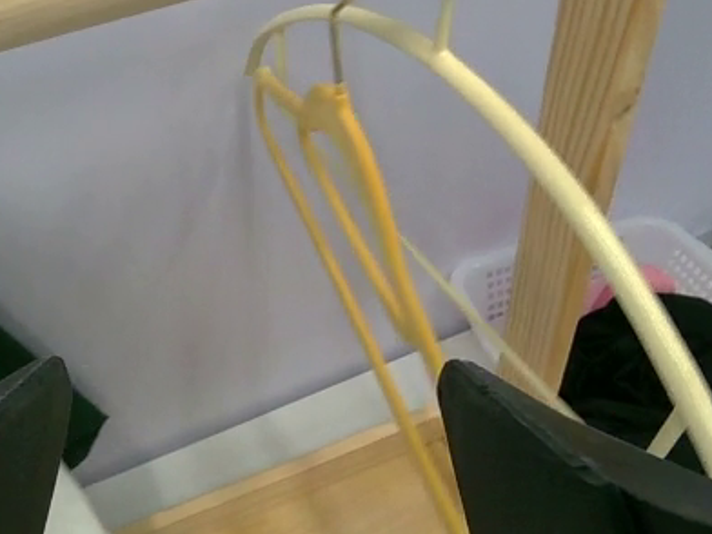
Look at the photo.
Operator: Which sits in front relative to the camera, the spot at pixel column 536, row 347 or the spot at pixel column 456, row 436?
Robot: spot at pixel column 456, row 436
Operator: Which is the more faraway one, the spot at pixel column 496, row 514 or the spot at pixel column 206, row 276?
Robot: spot at pixel column 206, row 276
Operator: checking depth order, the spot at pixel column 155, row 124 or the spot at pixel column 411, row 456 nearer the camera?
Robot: spot at pixel column 155, row 124
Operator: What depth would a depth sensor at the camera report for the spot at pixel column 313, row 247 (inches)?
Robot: 25.8
